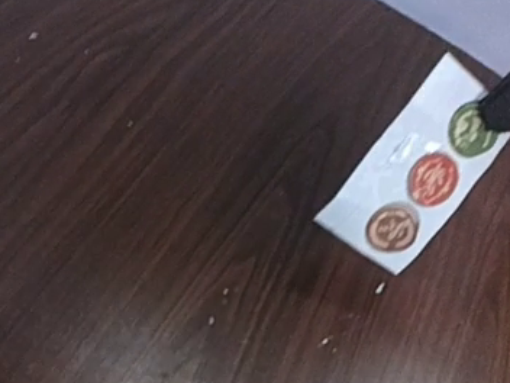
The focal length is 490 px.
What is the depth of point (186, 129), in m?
0.364
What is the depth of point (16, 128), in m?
0.317
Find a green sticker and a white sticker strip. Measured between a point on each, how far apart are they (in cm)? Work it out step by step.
Green sticker: at (470, 138), depth ≈ 25.0 cm
White sticker strip: at (419, 173), depth ≈ 25.6 cm
Gap across the image ≈ 3.3 cm
Depth gap = 25.6 − 25.0 = 0.6 cm
Distance = √(gap across the image² + depth gap²) = √(3.3² + 0.6²) = 3.4 cm
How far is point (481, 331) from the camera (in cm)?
35.5
